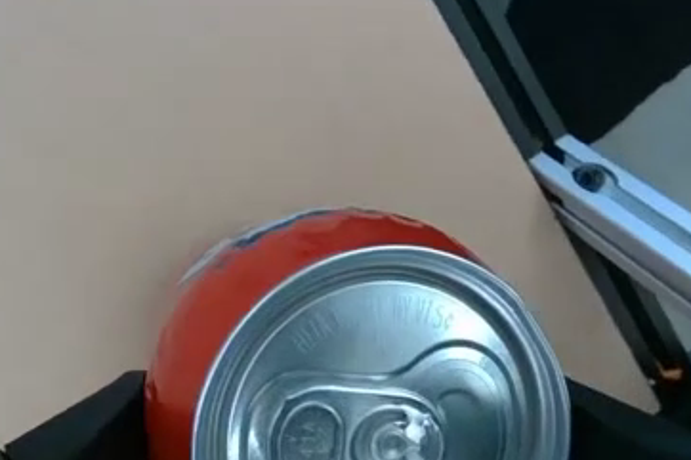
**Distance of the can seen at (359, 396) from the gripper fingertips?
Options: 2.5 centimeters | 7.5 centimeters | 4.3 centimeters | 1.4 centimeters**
2.5 centimeters

